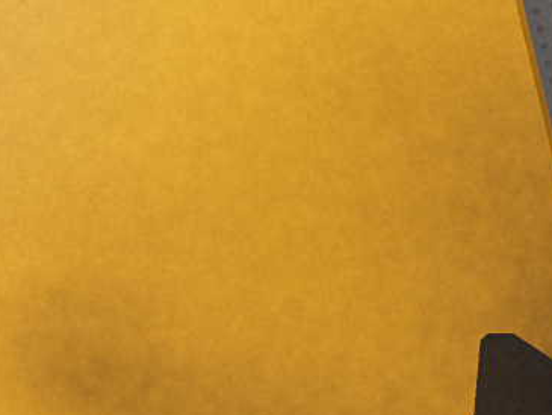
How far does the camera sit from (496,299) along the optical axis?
0.147m

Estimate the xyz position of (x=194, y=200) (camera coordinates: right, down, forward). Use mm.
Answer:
(-15, -1, 133)

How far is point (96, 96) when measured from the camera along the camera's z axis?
0.125m

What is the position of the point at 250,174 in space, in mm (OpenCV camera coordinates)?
(-5, -6, 133)

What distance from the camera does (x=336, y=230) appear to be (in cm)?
13.9

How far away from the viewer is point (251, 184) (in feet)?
0.439

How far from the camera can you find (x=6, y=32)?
0.120 metres

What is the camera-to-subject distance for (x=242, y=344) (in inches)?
5.63

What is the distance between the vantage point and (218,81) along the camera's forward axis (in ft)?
0.418

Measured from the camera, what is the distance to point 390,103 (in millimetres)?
133

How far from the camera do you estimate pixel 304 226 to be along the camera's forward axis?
0.451ft
